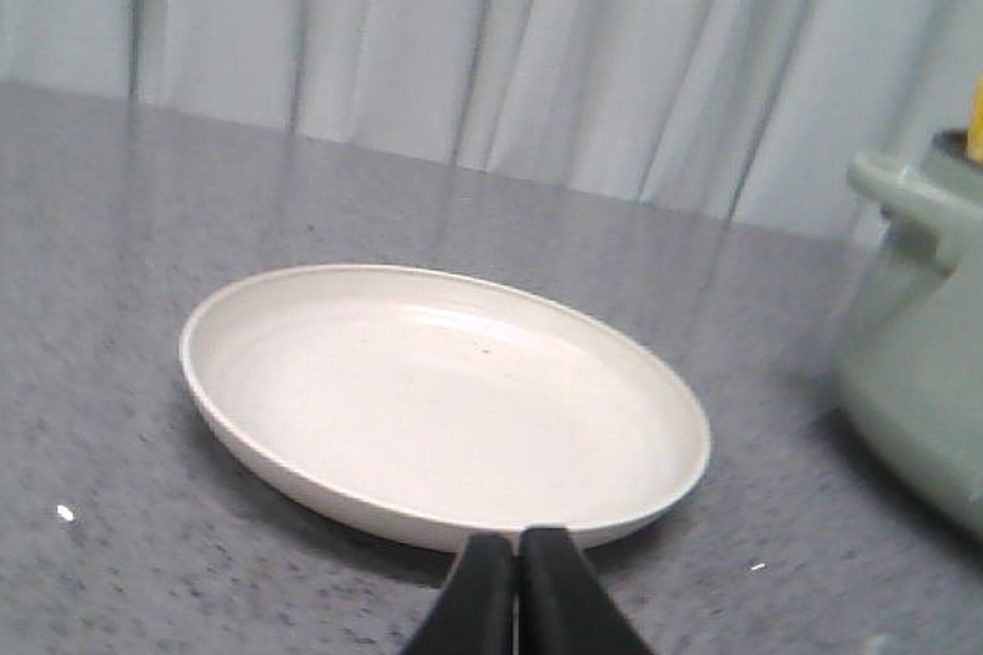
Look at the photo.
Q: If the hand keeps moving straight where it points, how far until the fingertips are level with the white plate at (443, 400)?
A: 23.5 centimeters
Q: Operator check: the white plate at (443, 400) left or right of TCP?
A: left
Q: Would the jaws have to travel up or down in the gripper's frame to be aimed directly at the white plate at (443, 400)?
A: down
